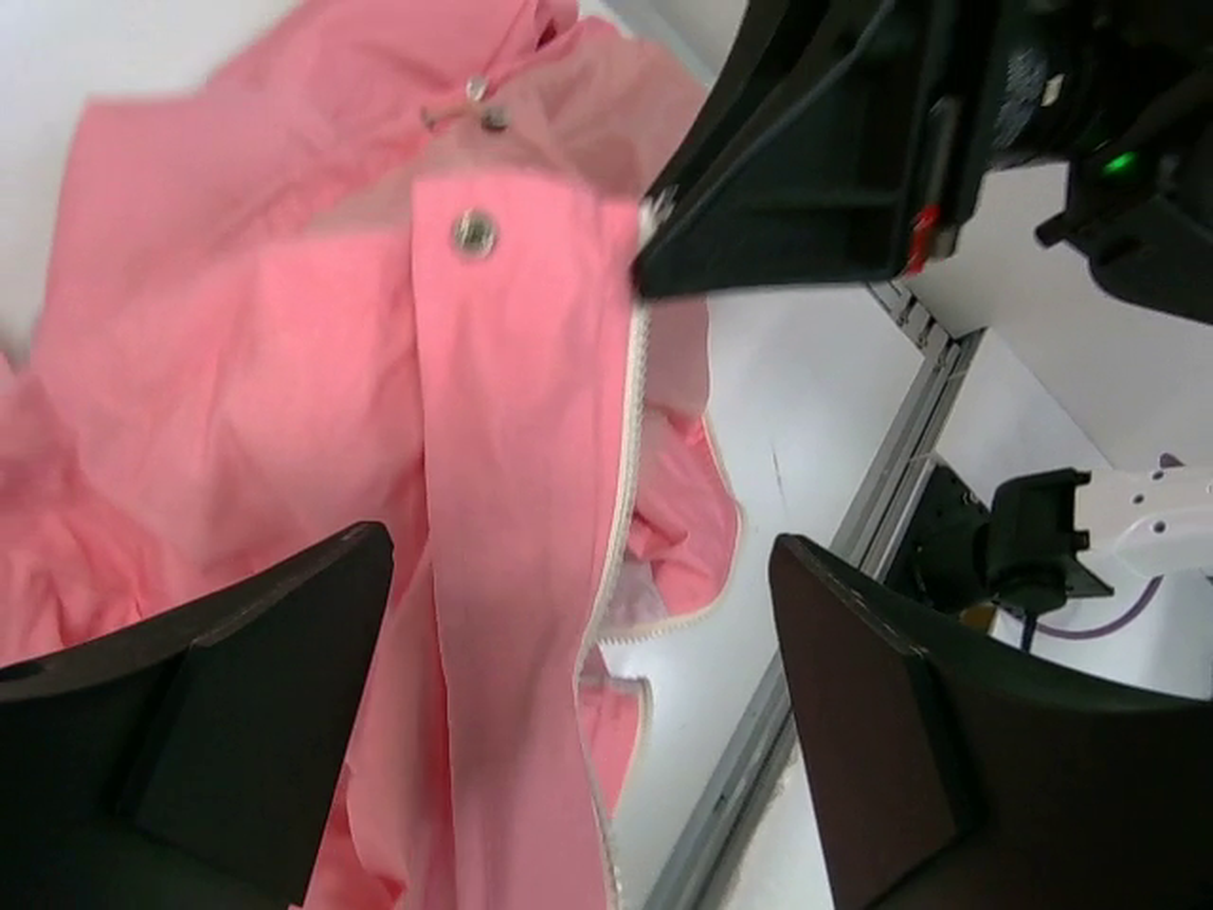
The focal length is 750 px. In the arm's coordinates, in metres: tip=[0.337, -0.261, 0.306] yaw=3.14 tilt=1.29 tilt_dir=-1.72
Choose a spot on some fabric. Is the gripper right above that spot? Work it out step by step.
Fabric: pixel (410, 397)
Going straight down, the gripper lands at: (517, 578)
Error right in the picture ≈ -0.027 m
Error up in the picture ≈ 0.049 m
Picture right, in the arm's axes = (cos(yaw), sin(yaw)) = (cos(3.14), sin(3.14)) = (-1.000, 0.002)
Picture up, in the arm's axes = (-sin(yaw), cos(yaw)) = (-0.002, -1.000)
Move = error right × picture right + error up × picture up = -0.027 × (-1.000, 0.002) + 0.049 × (-0.002, -1.000) = (0.027, -0.049) m
New position = tip + move = (0.337, -0.261) + (0.027, -0.049) = (0.364, -0.310) m
Distance to move = √(0.027² + (-0.049)²) = 0.056 m
Lined up (within 0.02 m)? 0.056 ≥ 0.02, so no
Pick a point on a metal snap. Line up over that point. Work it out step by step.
Metal snap: pixel (474, 228)
Going straight down, the gripper lands at: (517, 578)
Error right in the picture ≈ -0.023 m
Error up in the picture ≈ 0.079 m
Picture right, in the arm's axes = (cos(yaw), sin(yaw)) = (cos(3.14), sin(3.14)) = (-1.000, 0.002)
Picture up, in the arm's axes = (-sin(yaw), cos(yaw)) = (-0.002, -1.000)
Move = error right × picture right + error up × picture up = -0.023 × (-1.000, 0.002) + 0.079 × (-0.002, -1.000) = (0.023, -0.079) m
New position = tip + move = (0.337, -0.261) + (0.023, -0.079) = (0.360, -0.340) m
Distance to move = √(0.023² + (-0.079)²) = 0.082 m
Lined up before the move (within 0.02 m)? 0.082 ≥ 0.02, so no
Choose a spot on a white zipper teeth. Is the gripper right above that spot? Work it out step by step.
White zipper teeth: pixel (637, 332)
Going straight down, the gripper lands at: (517, 578)
Error right in the picture ≈ 0.024 m
Error up in the picture ≈ 0.066 m
Picture right, in the arm's axes = (cos(yaw), sin(yaw)) = (cos(3.14), sin(3.14)) = (-1.000, 0.002)
Picture up, in the arm's axes = (-sin(yaw), cos(yaw)) = (-0.002, -1.000)
Move = error right × picture right + error up × picture up = 0.024 × (-1.000, 0.002) + 0.066 × (-0.002, -1.000) = (-0.024, -0.066) m
New position = tip + move = (0.337, -0.261) + (-0.024, -0.066) = (0.313, -0.327) m
Distance to move = √((-0.024)² + (-0.066)²) = 0.070 m
Lined up (within 0.02 m)? 0.070 ≥ 0.02, so no
